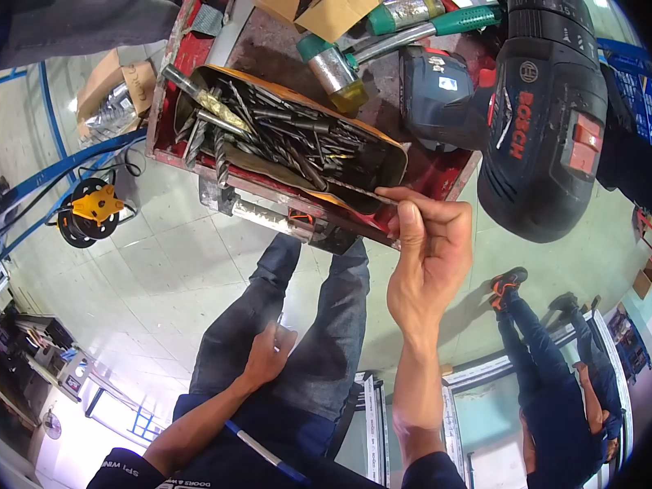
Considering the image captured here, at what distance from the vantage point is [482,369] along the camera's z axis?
5.043ft

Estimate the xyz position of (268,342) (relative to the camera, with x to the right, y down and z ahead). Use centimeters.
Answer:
(-10.3, 17.9, 42.4)

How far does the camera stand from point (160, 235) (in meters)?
1.083

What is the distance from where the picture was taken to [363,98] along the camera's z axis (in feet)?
0.731

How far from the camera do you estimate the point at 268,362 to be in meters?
0.400

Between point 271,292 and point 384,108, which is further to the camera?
point 271,292

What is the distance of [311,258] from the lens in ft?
3.815

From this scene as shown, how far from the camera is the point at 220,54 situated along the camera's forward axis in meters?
0.206

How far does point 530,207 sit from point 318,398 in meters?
0.478

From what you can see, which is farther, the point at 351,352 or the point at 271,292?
the point at 271,292

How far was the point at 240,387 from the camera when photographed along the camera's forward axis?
36.7 centimetres

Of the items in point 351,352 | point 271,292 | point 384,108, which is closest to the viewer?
point 384,108

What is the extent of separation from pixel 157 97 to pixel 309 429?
22.30 inches

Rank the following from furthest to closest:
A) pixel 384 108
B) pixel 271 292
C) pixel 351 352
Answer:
pixel 271 292, pixel 351 352, pixel 384 108

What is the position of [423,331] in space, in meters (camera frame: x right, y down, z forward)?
(0.088, 0.077, 0.202)

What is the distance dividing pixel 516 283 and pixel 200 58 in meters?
1.605

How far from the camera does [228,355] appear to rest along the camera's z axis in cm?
45.2

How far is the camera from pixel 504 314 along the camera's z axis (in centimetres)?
118.1

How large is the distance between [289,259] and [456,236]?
688mm

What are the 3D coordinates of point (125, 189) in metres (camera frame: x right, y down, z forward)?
(-1.000, -0.273, 0.934)

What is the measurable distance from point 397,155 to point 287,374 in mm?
438

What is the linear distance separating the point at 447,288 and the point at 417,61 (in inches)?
8.34
